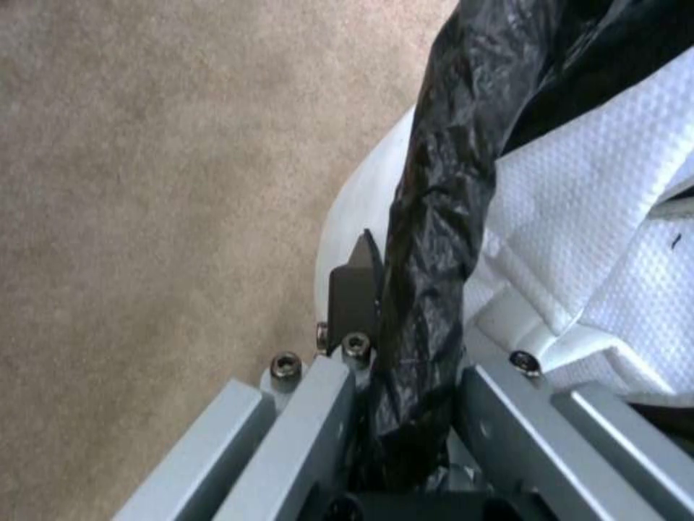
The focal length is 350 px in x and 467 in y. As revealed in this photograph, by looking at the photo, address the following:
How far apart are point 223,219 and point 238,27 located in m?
0.25

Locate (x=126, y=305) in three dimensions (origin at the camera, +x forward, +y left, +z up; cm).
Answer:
(40.3, 25.1, -3.9)

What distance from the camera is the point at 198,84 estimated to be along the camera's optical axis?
50.7 cm

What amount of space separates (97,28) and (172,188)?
198mm

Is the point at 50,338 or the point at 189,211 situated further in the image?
the point at 189,211

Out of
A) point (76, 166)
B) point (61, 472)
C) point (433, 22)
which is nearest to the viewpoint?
point (61, 472)

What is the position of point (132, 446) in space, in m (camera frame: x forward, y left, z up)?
(0.372, 0.227, -0.149)

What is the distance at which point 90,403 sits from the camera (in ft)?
1.21

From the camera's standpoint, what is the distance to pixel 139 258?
419 millimetres

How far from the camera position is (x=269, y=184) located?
20.06 inches

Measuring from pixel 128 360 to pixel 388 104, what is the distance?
20.18 inches

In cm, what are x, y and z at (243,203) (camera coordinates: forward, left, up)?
(48.7, 14.2, 5.8)

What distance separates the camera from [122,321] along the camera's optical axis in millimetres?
397

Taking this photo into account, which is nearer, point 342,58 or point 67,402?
point 67,402

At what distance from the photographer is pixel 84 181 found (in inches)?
16.45

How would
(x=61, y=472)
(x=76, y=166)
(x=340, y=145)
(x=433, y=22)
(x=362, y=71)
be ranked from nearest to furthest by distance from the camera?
(x=61, y=472) → (x=76, y=166) → (x=340, y=145) → (x=362, y=71) → (x=433, y=22)

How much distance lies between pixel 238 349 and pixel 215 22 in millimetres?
381

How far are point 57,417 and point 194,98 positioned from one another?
0.33m

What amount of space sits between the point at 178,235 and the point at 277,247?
0.13 metres

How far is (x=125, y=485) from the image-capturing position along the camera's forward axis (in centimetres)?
36.1

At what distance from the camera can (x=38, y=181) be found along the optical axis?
0.40 meters

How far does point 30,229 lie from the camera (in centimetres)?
38.6

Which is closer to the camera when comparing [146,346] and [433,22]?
[146,346]
